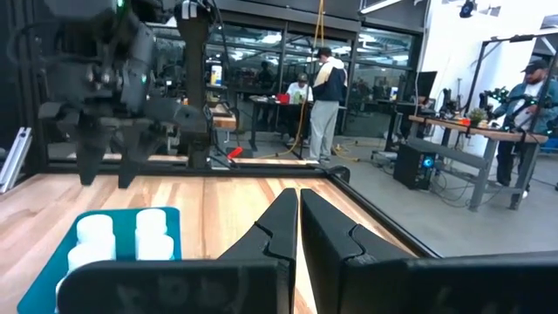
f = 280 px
> From where this photo was taken, how far away is the spot at pixel (198, 161), in metres? Tell me briefly.
Approximately 0.74 m.
> From where this photo was taken, how far away is the spot at pixel (142, 71), in metres? Tell me briefly.
Approximately 0.34 m.
> From where this photo was taken, how far away is the spot at pixel (334, 184), in metres? Tell me briefly.
Approximately 0.76 m.
